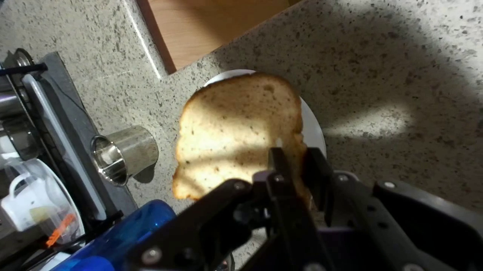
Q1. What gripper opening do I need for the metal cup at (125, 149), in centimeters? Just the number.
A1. 11.7

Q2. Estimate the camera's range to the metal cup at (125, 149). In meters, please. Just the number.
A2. 0.483

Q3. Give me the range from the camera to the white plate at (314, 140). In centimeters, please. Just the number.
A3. 34.9

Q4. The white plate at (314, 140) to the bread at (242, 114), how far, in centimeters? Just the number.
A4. 19.7

